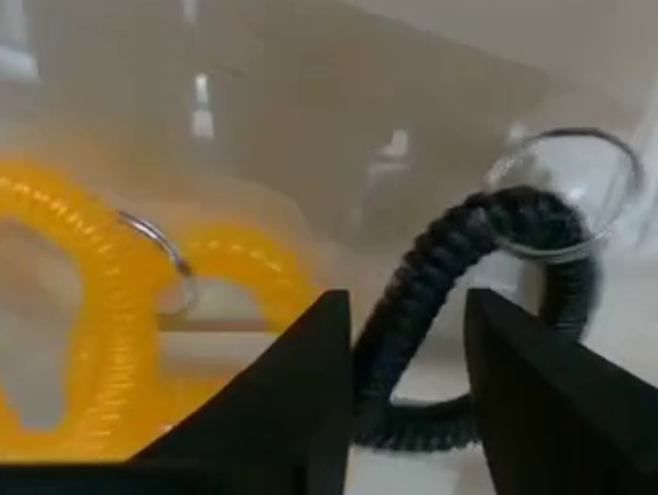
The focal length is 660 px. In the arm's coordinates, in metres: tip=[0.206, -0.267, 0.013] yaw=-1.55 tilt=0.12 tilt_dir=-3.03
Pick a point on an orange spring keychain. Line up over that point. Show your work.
Orange spring keychain: pixel (126, 401)
Spot straight below the gripper: (417, 298)
Offset right in the image: about -0.054 m
Offset up in the image: about -0.022 m
Image right, in the arm's axes = (cos(yaw), sin(yaw)) = (cos(-1.55), sin(-1.55)) = (0.021, -1.000)
Image up, in the arm's axes = (-sin(yaw), cos(yaw)) = (1.000, 0.021)
Move = offset right * image right + offset up * image up = -0.054 * (0.021, -1.000) + (-0.022) * (1.000, 0.021) = (-0.023, 0.054) m
Goal = tip + move = (0.206, -0.267) + (-0.023, 0.054) = (0.183, -0.213) m
Length of the move = sqrt((-0.023)^2 + 0.054^2) = 0.059 m
Already lined up (within 0.02 m)? 0.059 >= 0.02, so no
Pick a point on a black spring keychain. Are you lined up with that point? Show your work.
Black spring keychain: pixel (519, 219)
Spot straight below the gripper: (417, 298)
Offset right in the image: about 0.019 m
Offset up in the image: about 0.011 m
Image right, in the arm's axes = (cos(yaw), sin(yaw)) = (cos(-1.55), sin(-1.55)) = (0.021, -1.000)
Image up, in the arm's axes = (-sin(yaw), cos(yaw)) = (1.000, 0.021)
Move = offset right * image right + offset up * image up = 0.019 * (0.021, -1.000) + 0.011 * (1.000, 0.021) = (0.011, -0.019) m
Goal = tip + move = (0.206, -0.267) + (0.011, -0.019) = (0.217, -0.286) m
Length of the move = sqrt(0.011^2 + (-0.019)^2) = 0.022 m
Lined up (within 0.02 m)? 0.022 >= 0.02, so no
